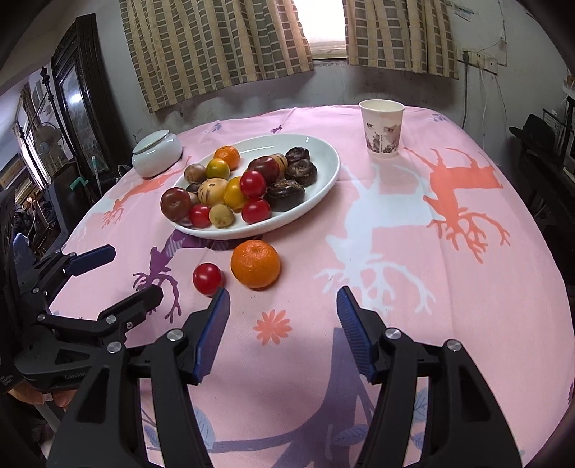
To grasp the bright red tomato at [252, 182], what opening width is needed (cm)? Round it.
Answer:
3 cm
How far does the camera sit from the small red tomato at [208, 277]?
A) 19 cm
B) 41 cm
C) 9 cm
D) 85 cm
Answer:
A
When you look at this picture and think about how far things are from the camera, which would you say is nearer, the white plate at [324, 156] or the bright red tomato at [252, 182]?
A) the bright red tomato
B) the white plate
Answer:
A
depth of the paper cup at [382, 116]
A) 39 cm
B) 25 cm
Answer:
B
